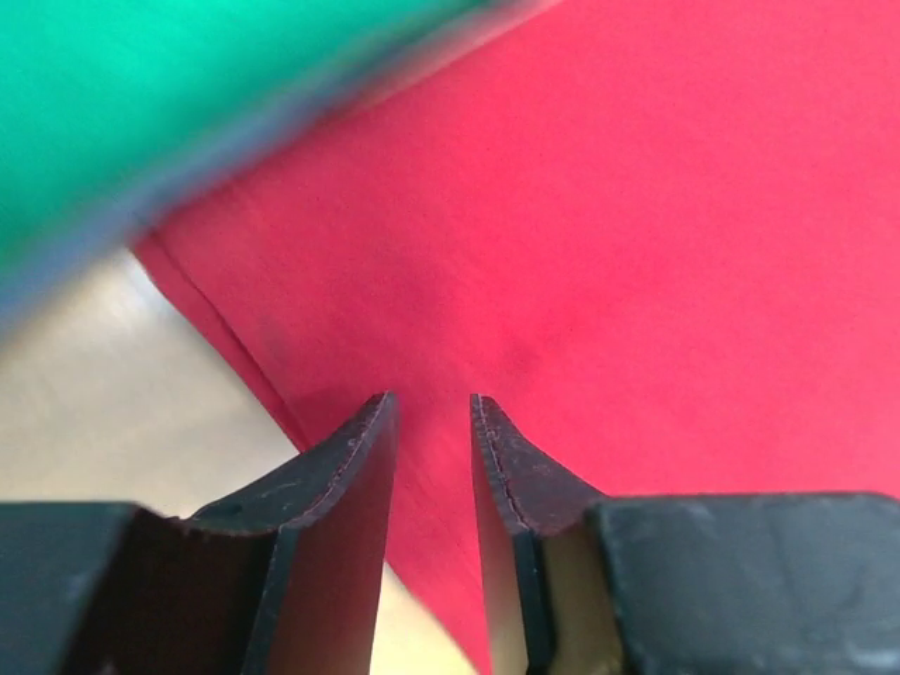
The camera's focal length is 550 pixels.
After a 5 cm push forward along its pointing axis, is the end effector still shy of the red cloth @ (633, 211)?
Yes.
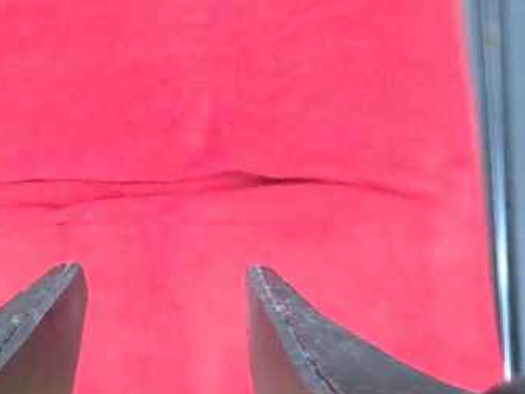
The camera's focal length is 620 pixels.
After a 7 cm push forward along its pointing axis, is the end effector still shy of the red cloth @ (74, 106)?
Yes.
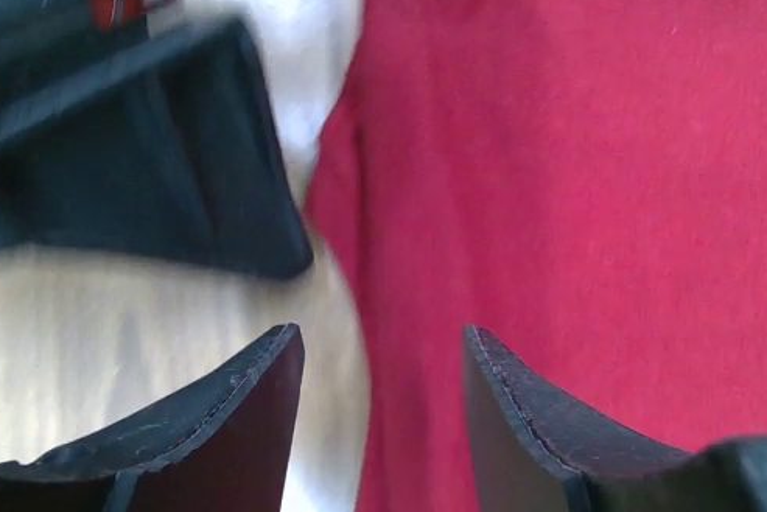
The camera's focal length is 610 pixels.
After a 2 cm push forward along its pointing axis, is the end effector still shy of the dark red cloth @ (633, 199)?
Yes.
